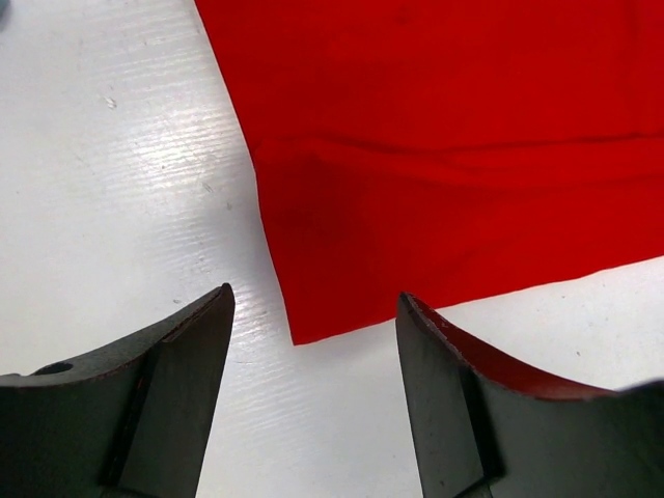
(1) Which is more close to camera, point column 128, row 130 or point column 487, row 470?
Solution: Looks like point column 487, row 470.
(2) Compared to point column 495, row 170, how much farther from the lens is point column 644, row 338?
Solution: The gap is 59 millimeters.
(3) If I'm looking through this camera, how far away is point column 360, row 137?
Solution: The camera is 242 millimeters from point column 360, row 137.
